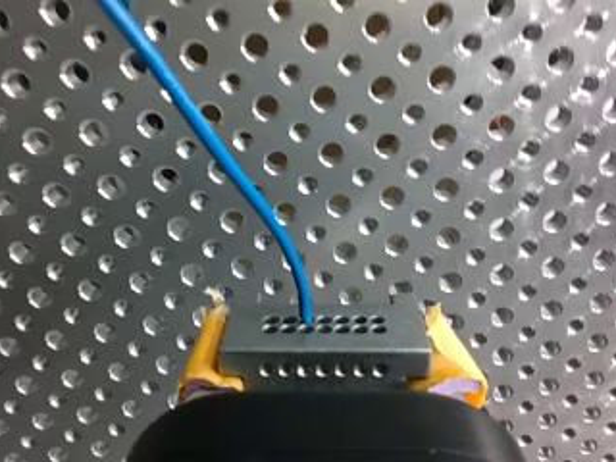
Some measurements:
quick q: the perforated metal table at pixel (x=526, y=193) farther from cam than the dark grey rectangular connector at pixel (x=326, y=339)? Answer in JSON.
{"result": true}
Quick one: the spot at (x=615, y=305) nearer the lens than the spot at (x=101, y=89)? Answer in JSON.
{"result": false}
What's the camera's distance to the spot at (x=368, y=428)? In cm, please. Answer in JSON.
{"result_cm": 7.8}
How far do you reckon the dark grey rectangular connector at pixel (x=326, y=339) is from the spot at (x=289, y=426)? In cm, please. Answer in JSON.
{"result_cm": 3.7}
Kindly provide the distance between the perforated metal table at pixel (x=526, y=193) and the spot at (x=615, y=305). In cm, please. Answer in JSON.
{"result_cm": 6.5}
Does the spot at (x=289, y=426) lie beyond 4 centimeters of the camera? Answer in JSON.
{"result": true}
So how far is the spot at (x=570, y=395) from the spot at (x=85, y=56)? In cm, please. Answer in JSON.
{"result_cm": 24.1}
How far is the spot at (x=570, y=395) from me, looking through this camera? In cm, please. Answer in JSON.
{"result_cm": 26.0}
